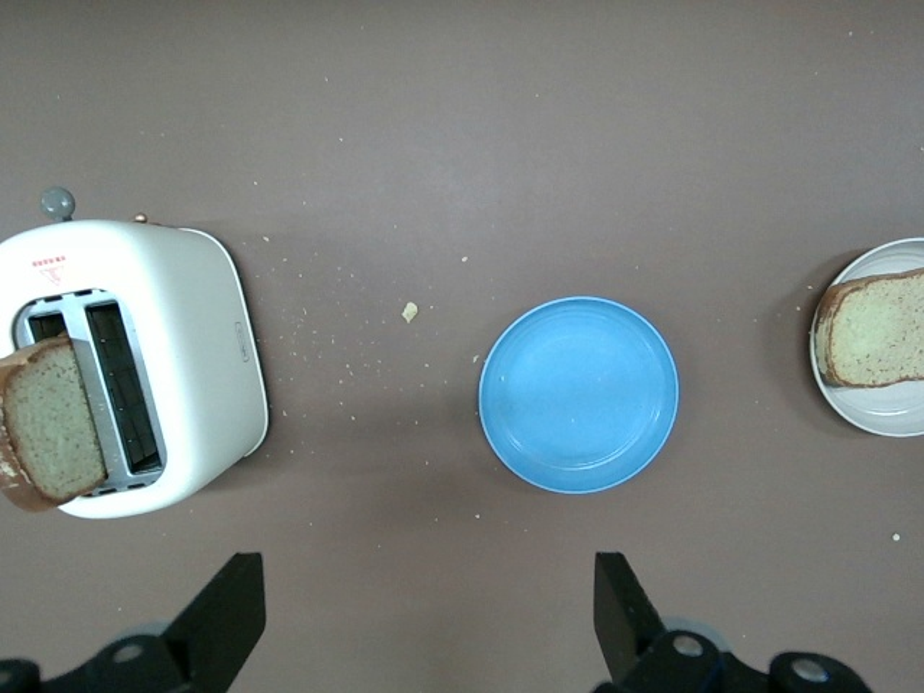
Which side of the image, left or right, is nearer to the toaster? left
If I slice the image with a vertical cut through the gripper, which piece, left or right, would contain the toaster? left
